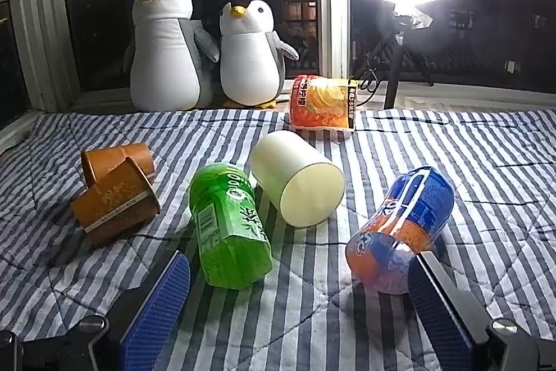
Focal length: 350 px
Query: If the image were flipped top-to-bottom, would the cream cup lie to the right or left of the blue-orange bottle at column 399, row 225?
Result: left
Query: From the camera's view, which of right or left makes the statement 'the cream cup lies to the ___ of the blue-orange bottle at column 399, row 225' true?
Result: left
